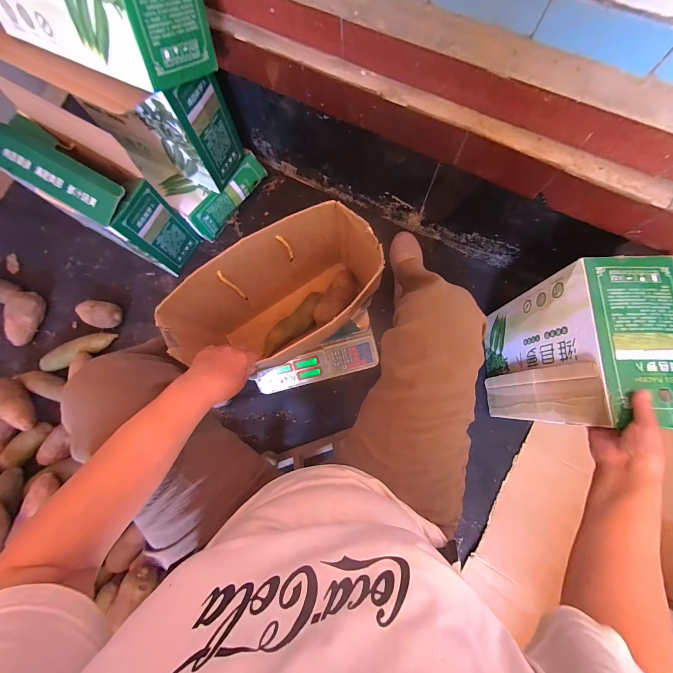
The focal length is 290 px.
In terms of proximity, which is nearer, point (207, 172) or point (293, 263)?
point (293, 263)

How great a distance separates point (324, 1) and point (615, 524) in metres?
0.769

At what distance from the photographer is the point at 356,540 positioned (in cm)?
26.3

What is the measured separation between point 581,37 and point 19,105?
994 millimetres

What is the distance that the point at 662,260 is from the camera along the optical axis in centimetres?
44.6

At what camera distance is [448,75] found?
16.18 inches

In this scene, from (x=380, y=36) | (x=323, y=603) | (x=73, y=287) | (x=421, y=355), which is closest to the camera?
(x=323, y=603)

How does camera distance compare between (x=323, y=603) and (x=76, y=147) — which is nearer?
(x=323, y=603)

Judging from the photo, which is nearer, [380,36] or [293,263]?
[380,36]

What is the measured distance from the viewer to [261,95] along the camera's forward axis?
0.630 metres

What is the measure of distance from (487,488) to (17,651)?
0.811m

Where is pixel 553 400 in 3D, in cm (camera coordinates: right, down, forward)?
(37.5, 11.0, 49.9)

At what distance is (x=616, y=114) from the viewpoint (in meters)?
0.362

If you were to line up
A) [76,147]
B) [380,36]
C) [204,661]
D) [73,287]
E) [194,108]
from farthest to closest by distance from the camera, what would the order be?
[73,287], [76,147], [194,108], [380,36], [204,661]

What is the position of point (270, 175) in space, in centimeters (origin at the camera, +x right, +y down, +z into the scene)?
(-19.7, -48.1, 86.5)

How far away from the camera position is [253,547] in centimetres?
26.2

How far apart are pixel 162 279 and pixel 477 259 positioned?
895 millimetres

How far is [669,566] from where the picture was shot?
0.678 meters

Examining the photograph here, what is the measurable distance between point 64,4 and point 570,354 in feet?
2.938

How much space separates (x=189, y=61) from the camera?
0.449m

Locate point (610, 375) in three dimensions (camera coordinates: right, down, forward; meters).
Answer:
(0.395, 0.056, 0.416)

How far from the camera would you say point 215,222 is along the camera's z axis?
2.675 ft

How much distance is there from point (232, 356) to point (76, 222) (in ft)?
2.796
